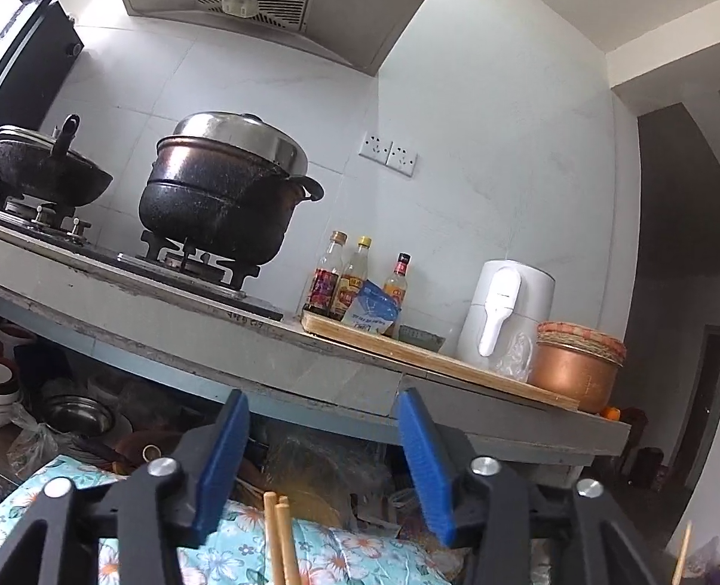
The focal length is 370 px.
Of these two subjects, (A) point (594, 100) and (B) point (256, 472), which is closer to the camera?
(B) point (256, 472)

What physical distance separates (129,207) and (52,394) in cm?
53.3

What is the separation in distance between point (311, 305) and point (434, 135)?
671 millimetres

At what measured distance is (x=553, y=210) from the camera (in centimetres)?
123.9

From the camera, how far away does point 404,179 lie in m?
1.059

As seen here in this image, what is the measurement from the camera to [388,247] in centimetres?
104.0

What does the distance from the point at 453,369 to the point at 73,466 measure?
53.6 cm

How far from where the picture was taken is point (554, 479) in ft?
1.962

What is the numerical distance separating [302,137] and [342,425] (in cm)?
82.0

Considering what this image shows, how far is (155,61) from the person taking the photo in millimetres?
841

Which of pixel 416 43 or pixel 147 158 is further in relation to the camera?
pixel 416 43

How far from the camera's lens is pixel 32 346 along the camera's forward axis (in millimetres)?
661

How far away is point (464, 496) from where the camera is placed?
7.3 cm

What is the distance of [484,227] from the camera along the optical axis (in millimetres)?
1139

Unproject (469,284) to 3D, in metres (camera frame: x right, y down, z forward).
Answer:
(0.344, -0.026, 1.118)

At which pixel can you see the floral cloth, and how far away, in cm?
[251, 554], 32.5 cm

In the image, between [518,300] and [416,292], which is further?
[416,292]

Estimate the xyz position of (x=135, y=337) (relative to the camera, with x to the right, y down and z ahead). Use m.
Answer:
(-0.242, 0.047, 0.343)

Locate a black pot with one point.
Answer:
[220, 202]
